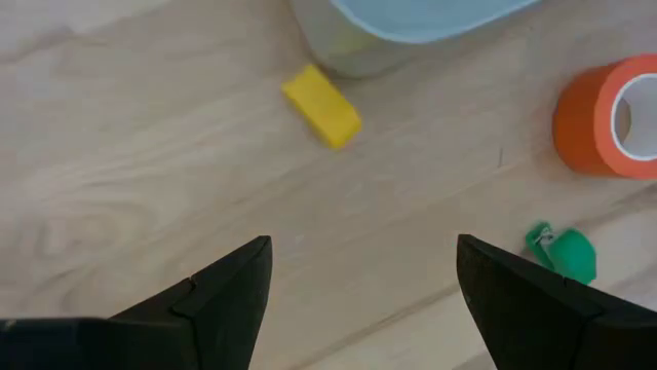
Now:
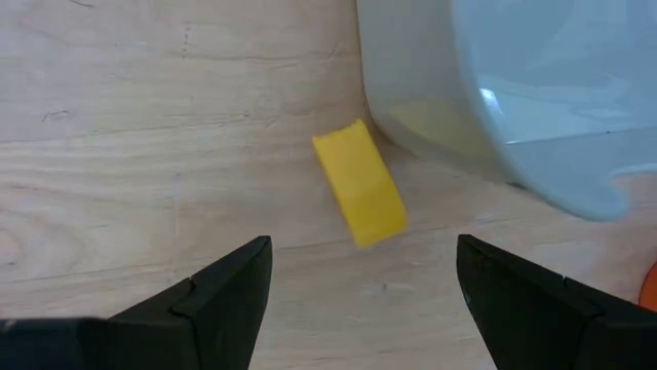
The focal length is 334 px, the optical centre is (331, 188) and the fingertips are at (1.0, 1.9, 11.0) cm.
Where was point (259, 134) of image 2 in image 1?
[244, 97]
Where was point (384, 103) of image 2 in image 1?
[322, 49]
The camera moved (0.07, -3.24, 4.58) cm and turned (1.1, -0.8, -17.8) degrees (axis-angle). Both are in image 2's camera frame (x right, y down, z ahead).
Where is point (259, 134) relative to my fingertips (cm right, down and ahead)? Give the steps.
In image 1: (244, 97)
Lens distortion: small
With the camera's turn undone = (244, 97) rotated by (-1.1, 0.8, 17.8) degrees = (280, 83)
Shift in y = 83 - 134 = -51 px
Pixels from centre = 83 - 188 = -105 px
Depth = (focal length * move down - pixels from centre * move ahead) / shift = (334 * (-3.24) - (-105) * 4.58) / (-51) = (-1082.16 - (-480.9)) / (-51) = -601.26 / (-51) = 11.8 cm
Right of the camera = (x - centre x) * depth / focal length = (259 - 331) * 11.8 / 334 = -2.5 cm
Down from the camera = (y - centre y) * depth / focal length = (134 - 188) * 11.8 / 334 = -1.9 cm
Offset = (right, down, depth) - fingertips = (-2.5, -1.9, 11.8) - (1.0, 1.9, 11.0) = (-3.5, -3.8, 0.8) cm
Between the fingers? no
